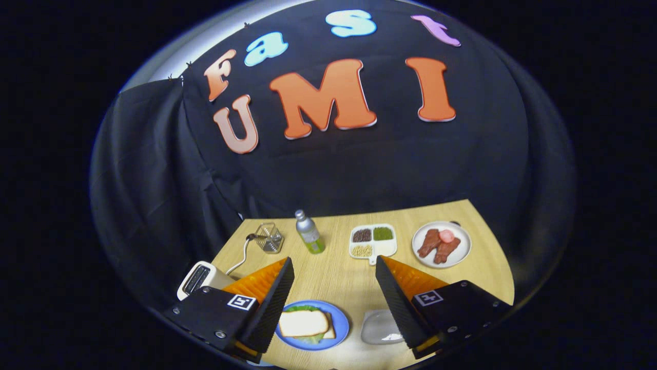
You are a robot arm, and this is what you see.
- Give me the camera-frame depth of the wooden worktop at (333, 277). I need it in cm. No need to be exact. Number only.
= 45
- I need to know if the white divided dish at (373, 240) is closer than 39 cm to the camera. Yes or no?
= no
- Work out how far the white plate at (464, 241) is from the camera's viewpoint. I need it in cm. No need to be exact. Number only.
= 40
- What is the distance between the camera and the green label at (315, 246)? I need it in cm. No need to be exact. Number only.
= 53
